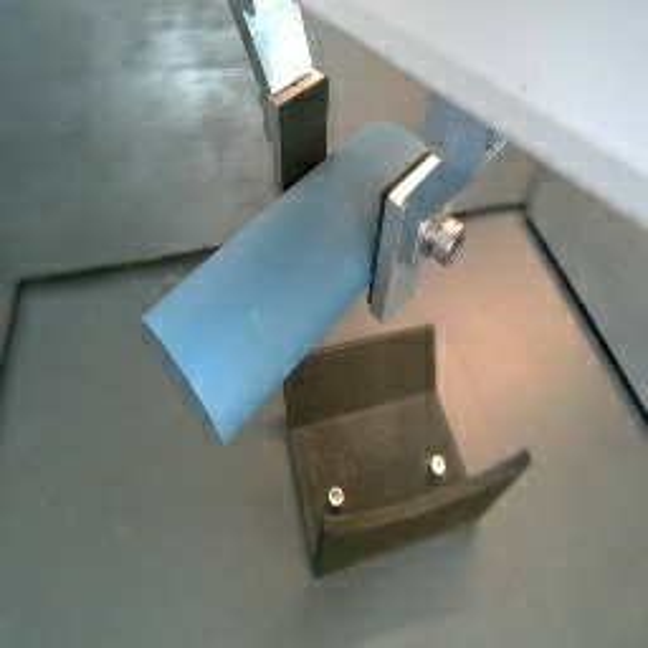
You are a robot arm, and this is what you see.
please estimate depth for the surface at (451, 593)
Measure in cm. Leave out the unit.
25.3

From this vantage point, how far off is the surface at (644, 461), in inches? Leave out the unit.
12.1

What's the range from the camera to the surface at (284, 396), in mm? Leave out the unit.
285

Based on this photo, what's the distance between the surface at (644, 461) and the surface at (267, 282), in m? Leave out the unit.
0.341

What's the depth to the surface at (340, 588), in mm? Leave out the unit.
250

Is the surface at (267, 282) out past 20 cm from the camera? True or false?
False

